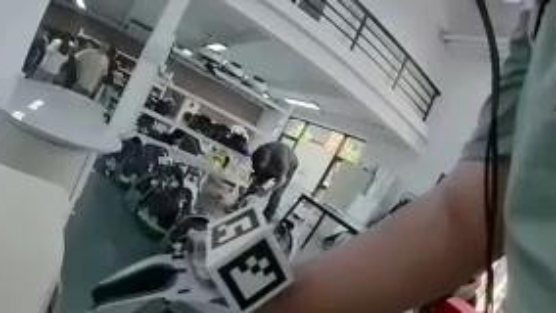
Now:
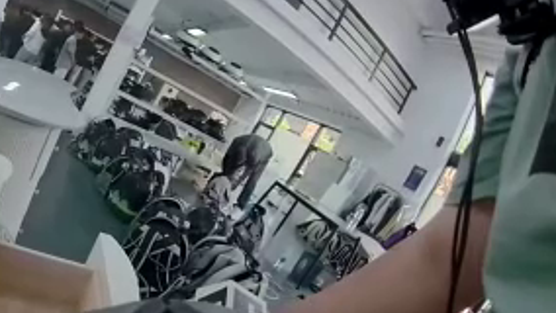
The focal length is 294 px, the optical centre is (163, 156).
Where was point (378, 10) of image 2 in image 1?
[399, 18]
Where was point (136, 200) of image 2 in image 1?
[165, 217]
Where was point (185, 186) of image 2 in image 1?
[210, 201]
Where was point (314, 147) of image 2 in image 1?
[338, 158]
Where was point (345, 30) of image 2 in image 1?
[366, 39]
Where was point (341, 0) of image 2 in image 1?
[361, 10]
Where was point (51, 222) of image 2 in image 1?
[84, 242]
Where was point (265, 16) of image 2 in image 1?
[285, 29]
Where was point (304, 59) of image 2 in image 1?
[326, 70]
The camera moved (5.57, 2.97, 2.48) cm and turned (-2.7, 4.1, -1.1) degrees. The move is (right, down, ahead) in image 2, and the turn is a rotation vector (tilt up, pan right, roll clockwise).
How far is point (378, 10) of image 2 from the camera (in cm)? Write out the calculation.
In image 1: (399, 18)
Lens distortion: too large to triangulate
Depth by eye ≈ 415.1 cm
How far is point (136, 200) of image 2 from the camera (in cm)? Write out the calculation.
In image 1: (165, 217)
Lens distortion: small
Without the rotation = (165, 217) rotated by (2.7, -4.1, 1.1) degrees = (143, 203)
Parallax in x = 143 - 136 = 7 px, too small to triangulate
Depth by eye ≈ 220.5 cm
